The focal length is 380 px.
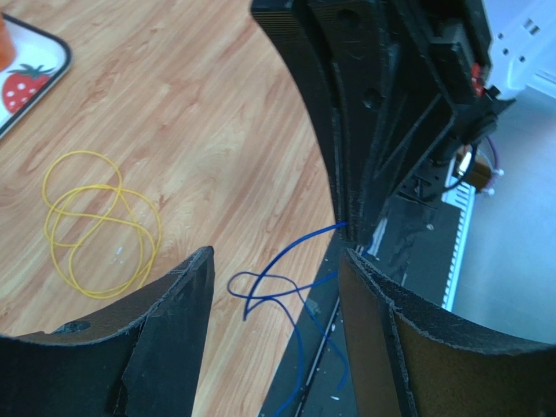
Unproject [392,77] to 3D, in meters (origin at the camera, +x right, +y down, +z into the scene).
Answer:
(0.041, -0.047, 0.135)

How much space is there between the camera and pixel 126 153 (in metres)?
0.469

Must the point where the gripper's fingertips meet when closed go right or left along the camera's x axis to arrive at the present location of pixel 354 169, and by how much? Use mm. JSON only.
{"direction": "right", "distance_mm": 34}

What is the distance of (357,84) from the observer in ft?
0.455

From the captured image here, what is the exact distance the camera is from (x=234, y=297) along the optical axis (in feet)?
1.364

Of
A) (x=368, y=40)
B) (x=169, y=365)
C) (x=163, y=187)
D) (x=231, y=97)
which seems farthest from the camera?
(x=231, y=97)

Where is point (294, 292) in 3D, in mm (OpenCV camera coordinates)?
(19, 97, 432)

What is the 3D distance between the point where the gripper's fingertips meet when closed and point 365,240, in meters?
0.059

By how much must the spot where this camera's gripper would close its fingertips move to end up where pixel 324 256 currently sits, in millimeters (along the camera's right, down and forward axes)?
(58, 39, 315)

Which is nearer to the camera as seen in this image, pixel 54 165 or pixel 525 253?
pixel 54 165

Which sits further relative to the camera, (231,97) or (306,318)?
(231,97)

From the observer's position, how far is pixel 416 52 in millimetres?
138

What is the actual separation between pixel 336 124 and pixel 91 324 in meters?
0.119

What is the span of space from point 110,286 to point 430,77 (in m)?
0.368

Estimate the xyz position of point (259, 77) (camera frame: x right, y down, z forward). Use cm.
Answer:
(-2.8, -19.8, 56.8)

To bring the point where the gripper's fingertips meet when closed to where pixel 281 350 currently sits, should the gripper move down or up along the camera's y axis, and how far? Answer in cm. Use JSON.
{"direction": "down", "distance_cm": 13.1}

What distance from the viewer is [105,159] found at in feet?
1.512

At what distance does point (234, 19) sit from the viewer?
0.615 m

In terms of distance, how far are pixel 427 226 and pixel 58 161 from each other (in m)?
0.471

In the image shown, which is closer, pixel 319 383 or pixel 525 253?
pixel 319 383

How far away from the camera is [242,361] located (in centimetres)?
38.8

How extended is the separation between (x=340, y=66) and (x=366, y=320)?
0.089 m

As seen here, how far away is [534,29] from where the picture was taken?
14.91 inches

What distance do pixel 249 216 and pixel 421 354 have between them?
15.92 inches

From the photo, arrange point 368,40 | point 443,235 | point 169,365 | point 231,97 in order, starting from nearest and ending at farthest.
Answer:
point 169,365 < point 368,40 < point 443,235 < point 231,97

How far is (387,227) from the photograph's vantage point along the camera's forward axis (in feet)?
1.612

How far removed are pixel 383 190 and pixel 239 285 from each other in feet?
0.905
